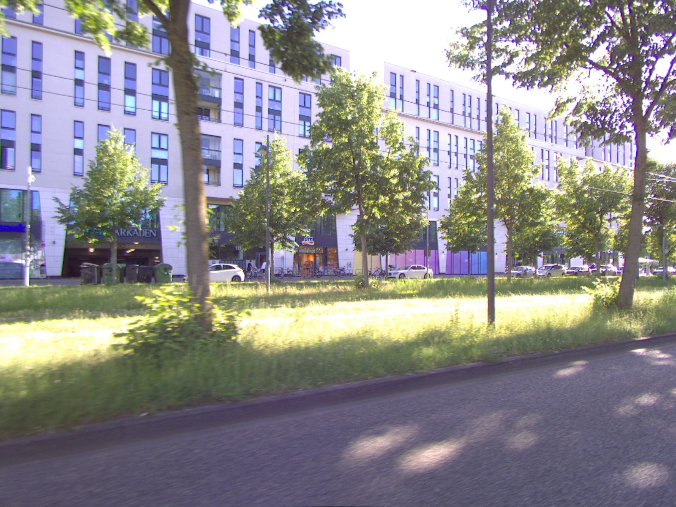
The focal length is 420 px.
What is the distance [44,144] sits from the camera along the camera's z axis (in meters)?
34.0

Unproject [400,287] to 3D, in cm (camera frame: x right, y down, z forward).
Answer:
(297, 157, 1976)

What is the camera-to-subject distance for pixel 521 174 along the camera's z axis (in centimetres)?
2238

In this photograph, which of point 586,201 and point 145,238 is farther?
point 145,238

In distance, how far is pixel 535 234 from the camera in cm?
4459

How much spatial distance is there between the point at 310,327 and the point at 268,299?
806 centimetres

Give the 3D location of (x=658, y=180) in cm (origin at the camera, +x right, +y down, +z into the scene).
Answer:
(2378, -524, 3081)

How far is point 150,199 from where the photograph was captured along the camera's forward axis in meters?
25.9

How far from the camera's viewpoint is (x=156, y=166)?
38.2 m

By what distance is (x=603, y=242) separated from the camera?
157 feet

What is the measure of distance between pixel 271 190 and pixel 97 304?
18742 mm

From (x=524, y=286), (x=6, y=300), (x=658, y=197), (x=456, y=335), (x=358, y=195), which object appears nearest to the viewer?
(x=456, y=335)

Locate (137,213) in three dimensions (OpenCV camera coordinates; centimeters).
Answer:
(-1183, -229, 2456)

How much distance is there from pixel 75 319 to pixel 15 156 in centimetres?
3234

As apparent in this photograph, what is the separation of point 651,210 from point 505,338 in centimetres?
3601

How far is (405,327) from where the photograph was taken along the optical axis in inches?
279

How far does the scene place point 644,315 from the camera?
8.98 metres

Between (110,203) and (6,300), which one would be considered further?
(110,203)

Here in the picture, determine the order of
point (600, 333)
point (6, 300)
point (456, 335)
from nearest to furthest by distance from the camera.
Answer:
1. point (456, 335)
2. point (600, 333)
3. point (6, 300)

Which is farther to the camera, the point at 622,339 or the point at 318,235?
the point at 318,235

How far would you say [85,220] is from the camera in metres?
23.7

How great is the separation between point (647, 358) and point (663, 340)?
2.03 m

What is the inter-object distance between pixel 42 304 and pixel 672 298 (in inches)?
681
